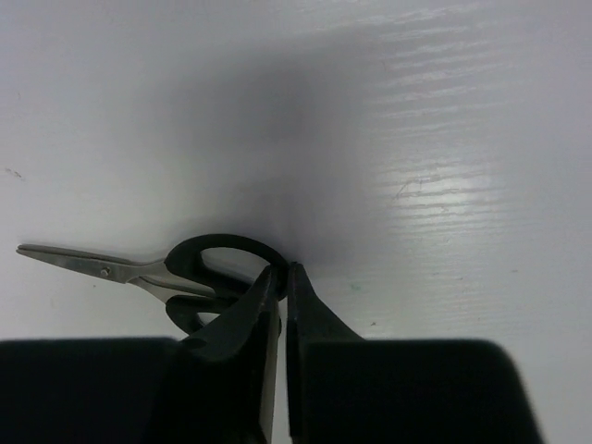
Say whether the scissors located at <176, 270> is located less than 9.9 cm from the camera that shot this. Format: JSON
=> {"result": false}
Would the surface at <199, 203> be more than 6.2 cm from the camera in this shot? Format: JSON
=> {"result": true}
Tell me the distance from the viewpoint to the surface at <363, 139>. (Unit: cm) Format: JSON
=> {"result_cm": 12.3}
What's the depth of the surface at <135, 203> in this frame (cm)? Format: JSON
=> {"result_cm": 14.0}
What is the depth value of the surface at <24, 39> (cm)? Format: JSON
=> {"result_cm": 11.5}
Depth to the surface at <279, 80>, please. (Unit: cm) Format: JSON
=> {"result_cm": 11.6}
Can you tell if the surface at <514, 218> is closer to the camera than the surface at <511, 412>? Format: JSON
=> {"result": false}
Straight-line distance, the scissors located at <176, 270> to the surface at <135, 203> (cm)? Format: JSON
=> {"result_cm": 3.2}
